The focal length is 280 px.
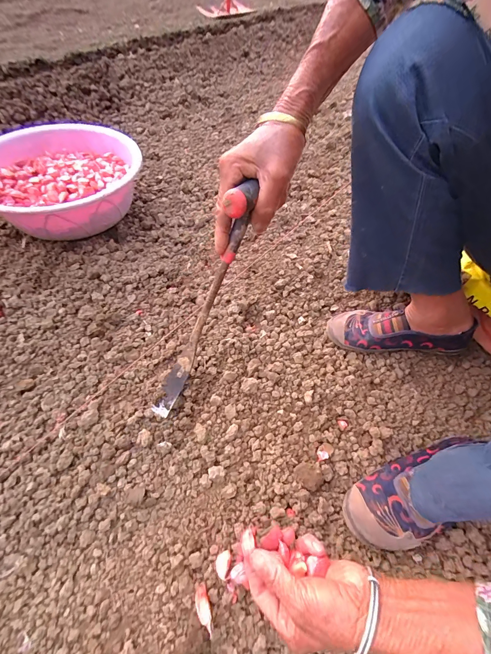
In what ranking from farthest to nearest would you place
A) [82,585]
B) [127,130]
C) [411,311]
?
[127,130] > [411,311] > [82,585]

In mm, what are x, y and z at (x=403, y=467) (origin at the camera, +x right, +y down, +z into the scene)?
(223, 199, 398)

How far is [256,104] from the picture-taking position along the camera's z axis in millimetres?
1160

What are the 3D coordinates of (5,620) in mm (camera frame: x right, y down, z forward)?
(-275, 336, 322)

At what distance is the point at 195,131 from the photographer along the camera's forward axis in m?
1.023

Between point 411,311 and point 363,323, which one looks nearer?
point 411,311

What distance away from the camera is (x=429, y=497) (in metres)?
0.277

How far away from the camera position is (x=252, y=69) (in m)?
1.400

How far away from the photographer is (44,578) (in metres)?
0.344

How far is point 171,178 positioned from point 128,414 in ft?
2.291

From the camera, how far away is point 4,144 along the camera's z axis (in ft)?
2.242

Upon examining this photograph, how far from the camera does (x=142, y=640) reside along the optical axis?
1.037ft

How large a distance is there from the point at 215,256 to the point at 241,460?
1.420 feet

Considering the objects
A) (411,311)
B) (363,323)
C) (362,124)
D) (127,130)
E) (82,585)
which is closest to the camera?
(362,124)

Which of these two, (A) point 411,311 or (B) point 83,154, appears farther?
(B) point 83,154

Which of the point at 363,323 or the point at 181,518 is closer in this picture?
the point at 181,518

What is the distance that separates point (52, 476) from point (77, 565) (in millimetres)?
117

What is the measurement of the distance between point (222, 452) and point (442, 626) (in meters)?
0.286

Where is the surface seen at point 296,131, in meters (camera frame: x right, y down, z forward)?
(0.049, -0.188, 0.270)

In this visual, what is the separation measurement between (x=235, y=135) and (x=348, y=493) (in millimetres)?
1119

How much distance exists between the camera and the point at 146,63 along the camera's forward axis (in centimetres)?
118.3

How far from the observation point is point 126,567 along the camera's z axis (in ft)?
1.160

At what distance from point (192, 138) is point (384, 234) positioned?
913 mm
